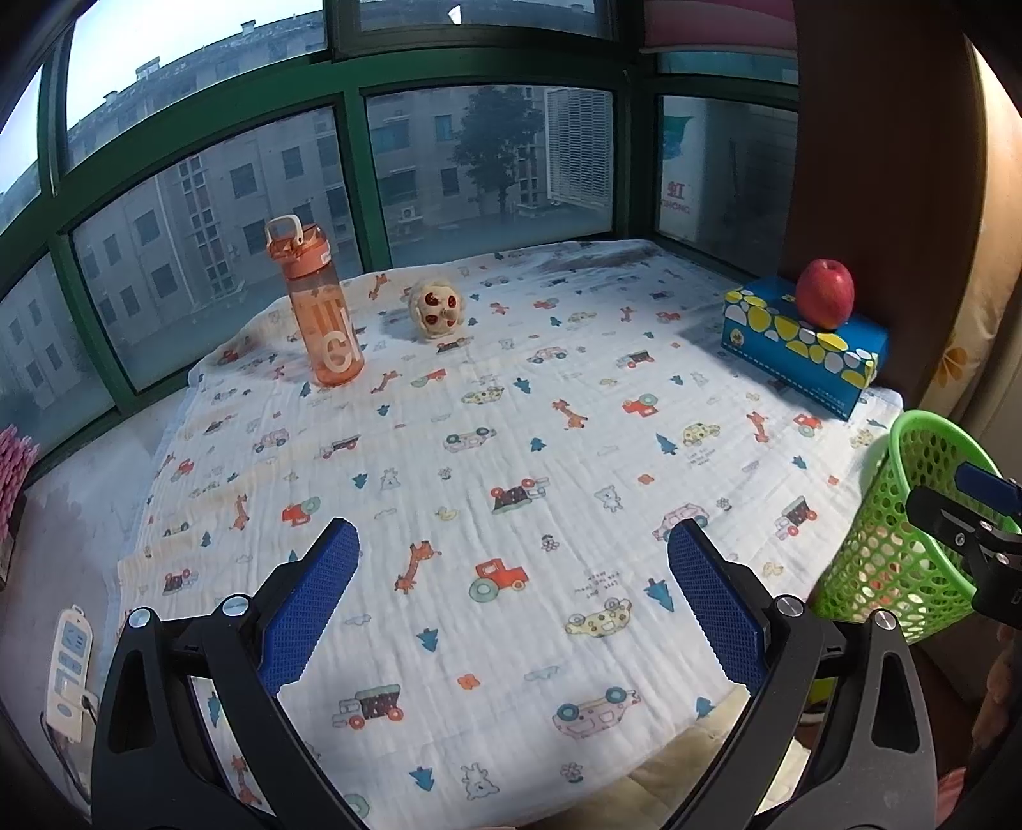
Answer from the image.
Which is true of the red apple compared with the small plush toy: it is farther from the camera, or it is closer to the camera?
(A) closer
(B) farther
A
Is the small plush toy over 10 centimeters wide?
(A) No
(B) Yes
A
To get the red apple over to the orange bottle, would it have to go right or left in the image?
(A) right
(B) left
B
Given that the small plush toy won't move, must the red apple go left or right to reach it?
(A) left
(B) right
A
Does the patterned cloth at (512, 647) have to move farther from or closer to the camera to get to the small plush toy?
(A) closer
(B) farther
B
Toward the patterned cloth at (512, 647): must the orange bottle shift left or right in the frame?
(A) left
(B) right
B
